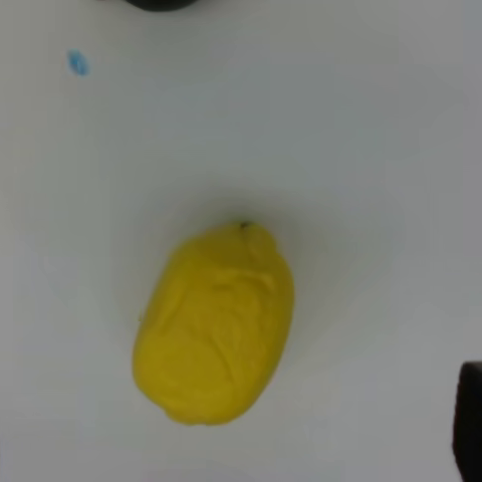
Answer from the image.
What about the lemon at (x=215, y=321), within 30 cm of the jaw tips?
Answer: Yes.
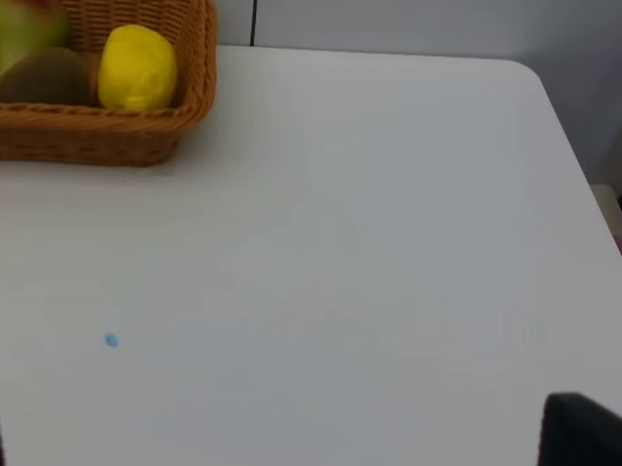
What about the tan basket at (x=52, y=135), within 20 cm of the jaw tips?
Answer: No.
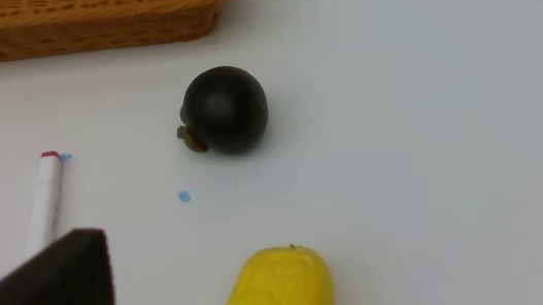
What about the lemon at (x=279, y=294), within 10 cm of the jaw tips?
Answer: No.
